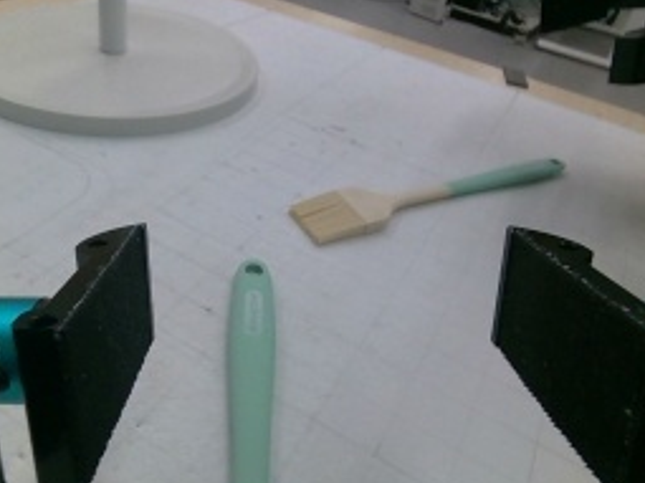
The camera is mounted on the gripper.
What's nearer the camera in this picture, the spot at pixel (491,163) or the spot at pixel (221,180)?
spot at pixel (221,180)
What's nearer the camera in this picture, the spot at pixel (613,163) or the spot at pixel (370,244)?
spot at pixel (370,244)
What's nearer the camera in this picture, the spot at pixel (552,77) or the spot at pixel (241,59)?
spot at pixel (241,59)
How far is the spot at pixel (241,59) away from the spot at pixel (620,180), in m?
0.278
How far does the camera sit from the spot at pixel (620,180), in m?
0.387
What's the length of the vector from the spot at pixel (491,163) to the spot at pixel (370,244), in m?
0.140
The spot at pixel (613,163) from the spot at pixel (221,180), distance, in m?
0.286
